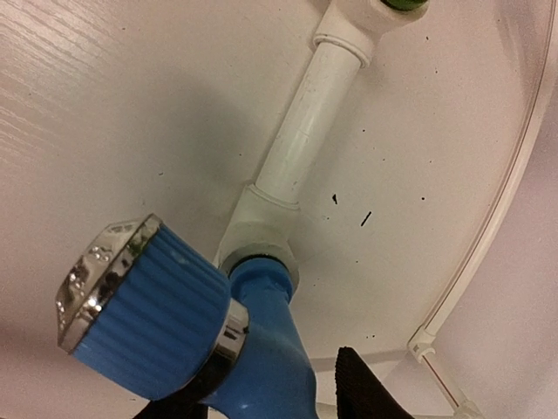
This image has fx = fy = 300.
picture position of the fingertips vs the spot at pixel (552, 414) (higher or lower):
Higher.
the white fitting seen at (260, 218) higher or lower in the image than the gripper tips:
Higher.
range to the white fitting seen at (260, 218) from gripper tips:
84 mm.
